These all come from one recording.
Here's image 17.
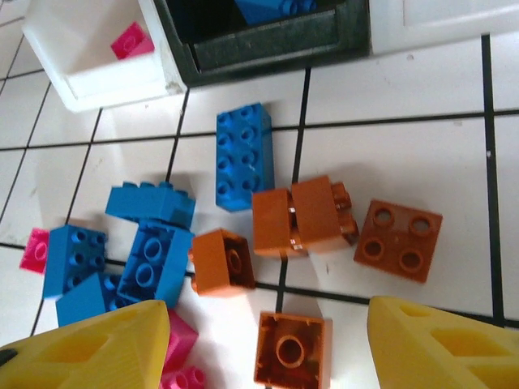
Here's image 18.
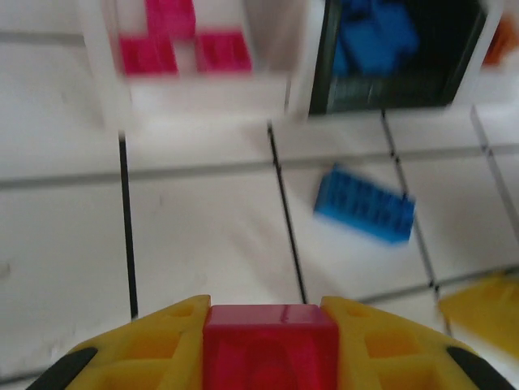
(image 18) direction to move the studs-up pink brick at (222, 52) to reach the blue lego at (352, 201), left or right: right
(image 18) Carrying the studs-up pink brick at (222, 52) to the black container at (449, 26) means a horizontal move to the right in the frame.
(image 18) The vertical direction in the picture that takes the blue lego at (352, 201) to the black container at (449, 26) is up.
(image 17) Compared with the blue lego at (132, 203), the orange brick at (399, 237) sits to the right in the photo.
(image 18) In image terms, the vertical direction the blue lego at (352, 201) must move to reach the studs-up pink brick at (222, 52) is up.
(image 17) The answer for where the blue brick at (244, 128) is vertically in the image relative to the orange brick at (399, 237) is up.
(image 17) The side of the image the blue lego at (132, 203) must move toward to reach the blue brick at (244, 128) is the right.
